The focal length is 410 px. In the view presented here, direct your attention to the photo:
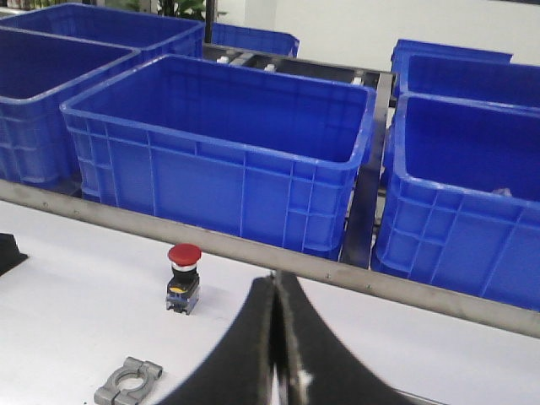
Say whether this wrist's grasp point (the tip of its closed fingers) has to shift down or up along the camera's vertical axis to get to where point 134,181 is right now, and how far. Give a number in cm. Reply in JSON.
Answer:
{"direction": "up", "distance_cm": 4.8}

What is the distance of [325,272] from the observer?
58.7cm

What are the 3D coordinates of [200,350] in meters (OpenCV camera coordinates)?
(-0.073, 0.171, 0.453)

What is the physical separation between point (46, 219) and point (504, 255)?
0.653 m

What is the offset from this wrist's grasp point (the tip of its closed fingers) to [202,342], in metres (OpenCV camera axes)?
(-0.075, 0.135, 0.347)

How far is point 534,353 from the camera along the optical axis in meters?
0.502

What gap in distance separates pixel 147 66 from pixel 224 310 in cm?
49.3

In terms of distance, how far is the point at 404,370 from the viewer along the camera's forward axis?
18.05 inches

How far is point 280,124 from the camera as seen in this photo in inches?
32.82

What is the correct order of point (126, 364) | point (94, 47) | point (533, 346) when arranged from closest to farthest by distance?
point (126, 364), point (533, 346), point (94, 47)

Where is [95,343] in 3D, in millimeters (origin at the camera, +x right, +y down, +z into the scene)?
(-183, 161, 446)

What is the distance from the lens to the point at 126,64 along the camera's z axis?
0.804 metres

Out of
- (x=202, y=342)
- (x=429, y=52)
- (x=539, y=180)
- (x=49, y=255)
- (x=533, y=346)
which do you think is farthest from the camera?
(x=429, y=52)

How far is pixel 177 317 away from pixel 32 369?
5.98 inches

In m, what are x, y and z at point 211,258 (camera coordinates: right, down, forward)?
(-0.082, 0.097, 0.611)

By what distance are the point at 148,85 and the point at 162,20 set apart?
44.7 cm

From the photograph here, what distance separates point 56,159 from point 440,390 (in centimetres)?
63.6

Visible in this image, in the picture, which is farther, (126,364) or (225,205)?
(225,205)

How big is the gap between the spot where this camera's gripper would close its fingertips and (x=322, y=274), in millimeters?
486

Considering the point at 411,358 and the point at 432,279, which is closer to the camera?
the point at 411,358

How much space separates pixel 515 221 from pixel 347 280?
0.219 meters

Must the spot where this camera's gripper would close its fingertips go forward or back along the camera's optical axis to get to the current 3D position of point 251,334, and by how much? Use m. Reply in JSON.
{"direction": "back", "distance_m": 0.034}

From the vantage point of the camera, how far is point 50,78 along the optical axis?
3.099ft

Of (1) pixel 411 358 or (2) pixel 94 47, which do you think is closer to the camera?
(1) pixel 411 358

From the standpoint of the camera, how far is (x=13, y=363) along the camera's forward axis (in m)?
0.413

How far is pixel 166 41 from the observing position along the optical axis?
935mm

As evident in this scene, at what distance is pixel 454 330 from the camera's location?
0.526 meters
